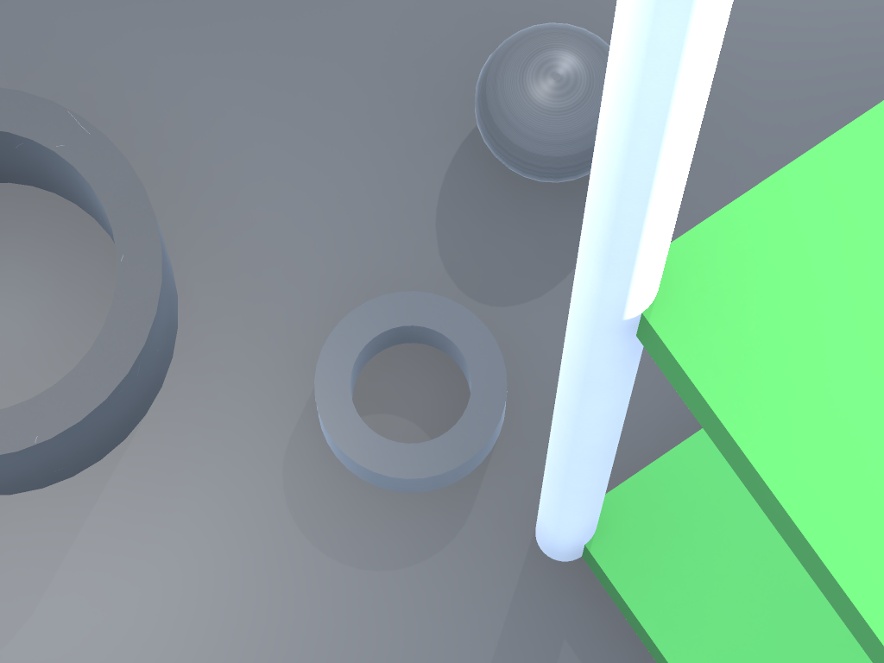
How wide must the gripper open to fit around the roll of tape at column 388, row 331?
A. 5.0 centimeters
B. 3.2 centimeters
A
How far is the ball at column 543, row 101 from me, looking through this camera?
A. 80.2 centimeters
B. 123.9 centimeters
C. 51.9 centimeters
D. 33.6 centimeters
A
